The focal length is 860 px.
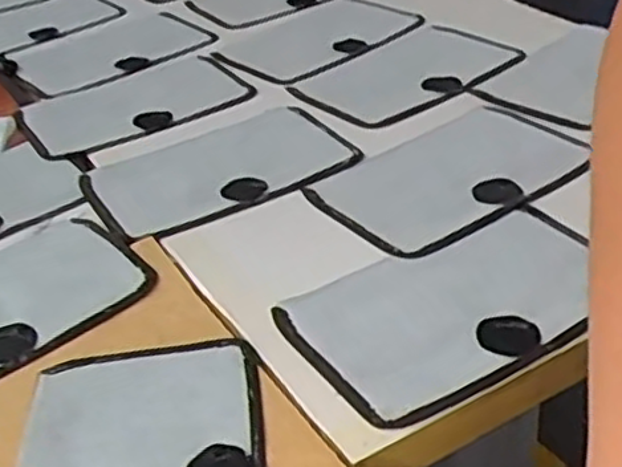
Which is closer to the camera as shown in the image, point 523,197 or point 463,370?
point 463,370

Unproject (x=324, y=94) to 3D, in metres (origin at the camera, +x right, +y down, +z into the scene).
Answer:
(0.014, -0.143, 0.886)

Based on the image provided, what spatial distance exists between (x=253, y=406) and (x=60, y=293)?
183mm

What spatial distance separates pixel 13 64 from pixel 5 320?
0.47 metres

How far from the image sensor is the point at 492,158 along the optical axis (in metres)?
0.70

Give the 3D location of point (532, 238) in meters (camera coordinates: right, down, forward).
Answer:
(0.158, 0.003, 0.613)

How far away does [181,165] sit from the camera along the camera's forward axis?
744 millimetres

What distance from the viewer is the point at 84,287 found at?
1.993ft

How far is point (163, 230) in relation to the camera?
0.66 metres

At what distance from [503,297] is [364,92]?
384mm

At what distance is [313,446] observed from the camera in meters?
0.47

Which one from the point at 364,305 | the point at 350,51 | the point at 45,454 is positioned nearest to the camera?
the point at 45,454

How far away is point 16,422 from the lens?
516 millimetres

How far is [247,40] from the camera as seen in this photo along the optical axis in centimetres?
100.4

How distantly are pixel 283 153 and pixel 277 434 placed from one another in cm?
32.5

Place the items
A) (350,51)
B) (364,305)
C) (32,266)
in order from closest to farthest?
(364,305) < (32,266) < (350,51)

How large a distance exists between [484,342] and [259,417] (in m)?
0.15

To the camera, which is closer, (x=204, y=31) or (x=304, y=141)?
(x=304, y=141)

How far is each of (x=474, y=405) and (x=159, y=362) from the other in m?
0.20

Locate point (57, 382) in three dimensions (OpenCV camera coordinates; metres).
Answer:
(-0.159, 0.094, 0.537)

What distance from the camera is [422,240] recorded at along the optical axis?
0.63 metres

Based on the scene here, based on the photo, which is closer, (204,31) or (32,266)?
(32,266)

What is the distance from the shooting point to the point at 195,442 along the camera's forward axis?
1.582ft
